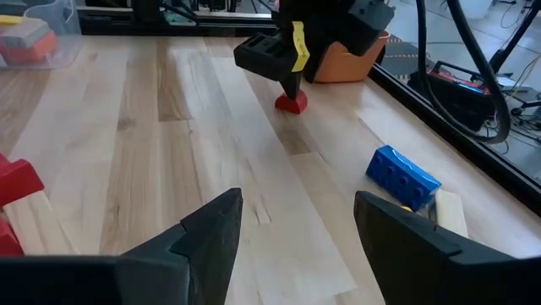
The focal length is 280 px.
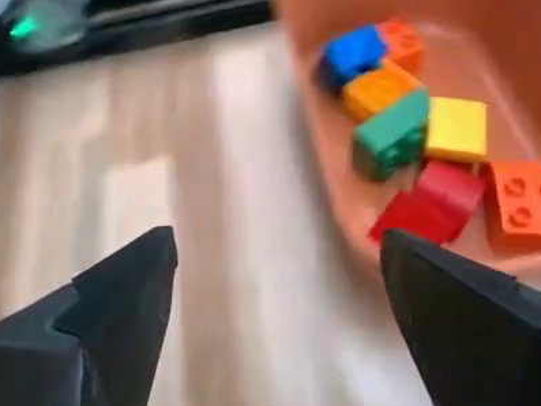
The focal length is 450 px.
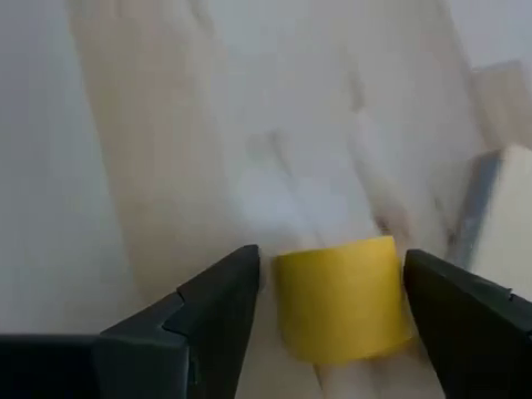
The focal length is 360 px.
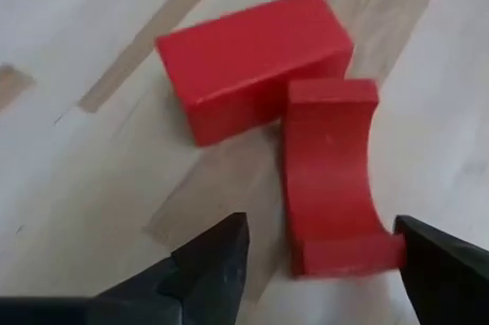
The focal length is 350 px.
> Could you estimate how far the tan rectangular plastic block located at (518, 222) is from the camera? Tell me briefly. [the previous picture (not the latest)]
Its depth is about 10.8 cm.
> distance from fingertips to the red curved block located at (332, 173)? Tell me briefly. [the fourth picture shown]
My estimate: 2.1 cm.
